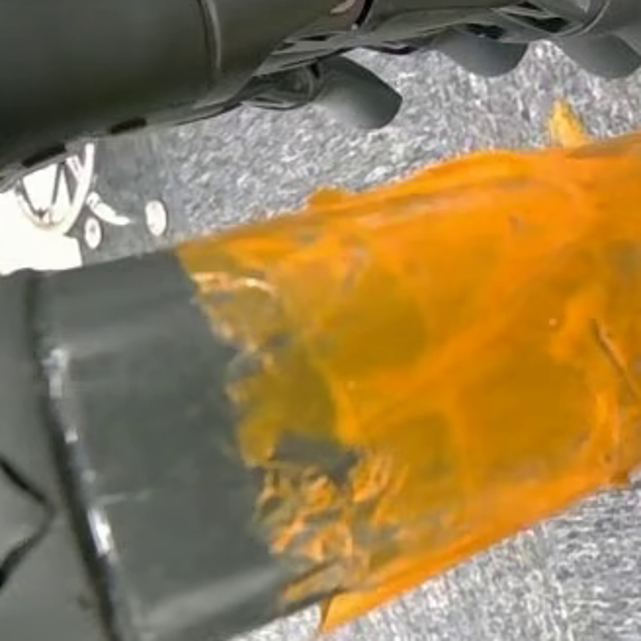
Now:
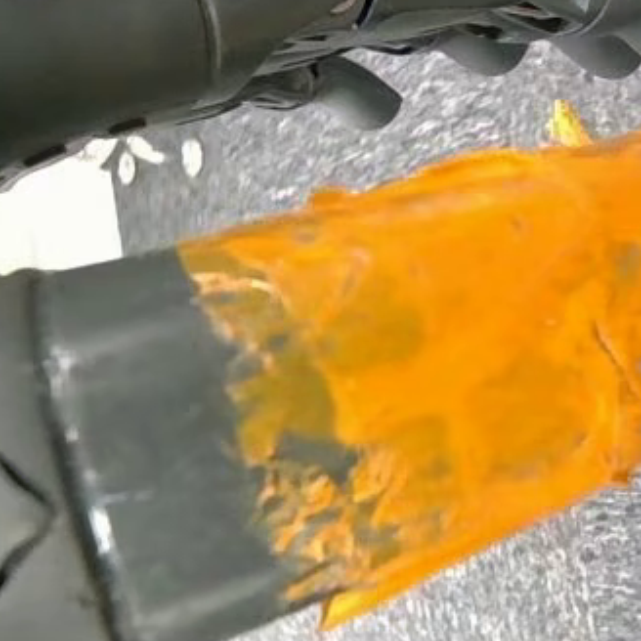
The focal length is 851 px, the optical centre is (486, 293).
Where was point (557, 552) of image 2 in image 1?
[534, 573]
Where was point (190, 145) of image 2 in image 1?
[153, 205]
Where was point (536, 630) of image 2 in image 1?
out of view
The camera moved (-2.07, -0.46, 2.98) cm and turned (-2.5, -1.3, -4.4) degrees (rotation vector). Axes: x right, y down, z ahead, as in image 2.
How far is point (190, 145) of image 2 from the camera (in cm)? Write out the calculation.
In image 1: (153, 205)
Lens distortion: small
Without the rotation = (153, 205) rotated by (2.5, 1.3, 4.4) degrees = (182, 144)
Disparity in x = 182 - 190 = -8 px, too small to triangulate
Depth ≈ 110.1 cm
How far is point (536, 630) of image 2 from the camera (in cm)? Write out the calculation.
In image 1: out of view, so can't triangulate
Depth ≈ 78.2 cm
